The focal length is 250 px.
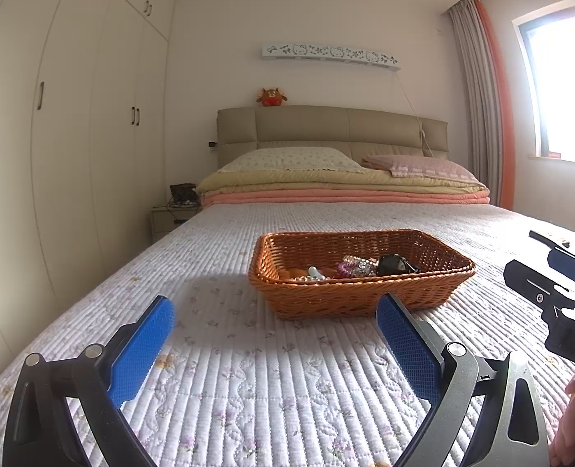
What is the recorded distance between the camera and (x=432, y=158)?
1.378 metres

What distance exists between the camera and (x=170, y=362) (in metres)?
0.201

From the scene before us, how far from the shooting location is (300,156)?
125.5cm

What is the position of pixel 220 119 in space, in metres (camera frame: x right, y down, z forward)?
(-0.477, -0.823, 1.654)

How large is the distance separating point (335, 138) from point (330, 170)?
63.6 cm

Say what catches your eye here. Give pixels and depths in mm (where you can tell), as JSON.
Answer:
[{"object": "wicker basket", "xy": [360, 273]}, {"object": "quilted bed", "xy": [235, 366], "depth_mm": 208}]

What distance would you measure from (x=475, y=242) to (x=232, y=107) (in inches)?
72.48

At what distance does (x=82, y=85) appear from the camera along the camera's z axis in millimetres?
757

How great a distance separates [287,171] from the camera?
3.898 feet

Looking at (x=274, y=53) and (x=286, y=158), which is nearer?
(x=286, y=158)

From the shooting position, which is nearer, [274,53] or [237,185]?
[237,185]

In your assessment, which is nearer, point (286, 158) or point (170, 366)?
point (170, 366)

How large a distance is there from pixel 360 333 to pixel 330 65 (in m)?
2.061

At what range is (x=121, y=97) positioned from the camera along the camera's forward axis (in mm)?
1125

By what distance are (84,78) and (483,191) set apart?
7.783 feet

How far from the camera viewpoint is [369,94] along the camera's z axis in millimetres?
1761

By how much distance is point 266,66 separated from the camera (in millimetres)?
1683

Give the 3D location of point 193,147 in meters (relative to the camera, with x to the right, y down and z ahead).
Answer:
(-0.744, -0.685, 1.838)
